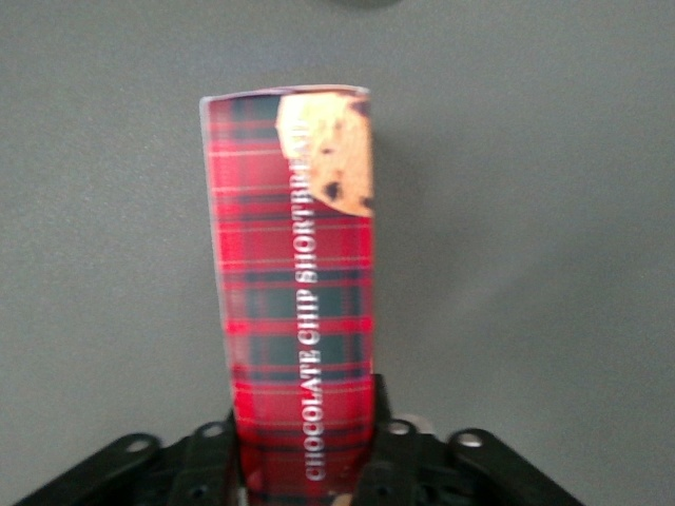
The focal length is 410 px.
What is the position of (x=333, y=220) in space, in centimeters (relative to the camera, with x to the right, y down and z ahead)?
(-0.2, -0.9, 10.0)

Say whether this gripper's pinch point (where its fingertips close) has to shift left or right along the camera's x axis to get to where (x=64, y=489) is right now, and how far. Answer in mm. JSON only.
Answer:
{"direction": "left", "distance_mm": 50}

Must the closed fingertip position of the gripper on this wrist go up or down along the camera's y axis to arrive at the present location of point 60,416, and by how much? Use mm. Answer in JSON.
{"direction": "down", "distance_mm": 21}

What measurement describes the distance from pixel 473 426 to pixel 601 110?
152 millimetres

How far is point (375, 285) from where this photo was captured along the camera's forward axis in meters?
0.18

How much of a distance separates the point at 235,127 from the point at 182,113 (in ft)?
0.28

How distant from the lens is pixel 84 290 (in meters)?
0.18

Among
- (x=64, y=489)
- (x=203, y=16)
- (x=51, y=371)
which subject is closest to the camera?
(x=64, y=489)

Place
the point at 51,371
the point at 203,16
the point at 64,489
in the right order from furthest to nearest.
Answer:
the point at 51,371, the point at 203,16, the point at 64,489

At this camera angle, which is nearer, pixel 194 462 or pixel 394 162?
pixel 194 462

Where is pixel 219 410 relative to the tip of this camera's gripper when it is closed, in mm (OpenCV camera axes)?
(-45, 20, 30)

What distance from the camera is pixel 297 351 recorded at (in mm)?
107

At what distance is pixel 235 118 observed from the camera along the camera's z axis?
0.10 meters

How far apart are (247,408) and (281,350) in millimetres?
21

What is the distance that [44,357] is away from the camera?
0.18m

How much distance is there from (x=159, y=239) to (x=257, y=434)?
0.332 ft

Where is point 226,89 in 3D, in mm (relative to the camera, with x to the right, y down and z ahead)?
(-47, -70, 167)

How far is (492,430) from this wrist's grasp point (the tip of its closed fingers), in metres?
0.10

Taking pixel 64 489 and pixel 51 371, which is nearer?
pixel 64 489

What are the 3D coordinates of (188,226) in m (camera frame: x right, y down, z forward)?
(-0.065, -0.014, 0.175)

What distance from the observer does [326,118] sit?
3.74 inches

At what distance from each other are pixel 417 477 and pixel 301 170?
0.08m

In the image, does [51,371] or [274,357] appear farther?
[51,371]

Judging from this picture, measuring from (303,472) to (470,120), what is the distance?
145 millimetres

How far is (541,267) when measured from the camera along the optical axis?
0.595 feet

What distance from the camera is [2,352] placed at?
0.18 metres

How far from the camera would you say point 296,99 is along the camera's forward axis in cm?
9.4
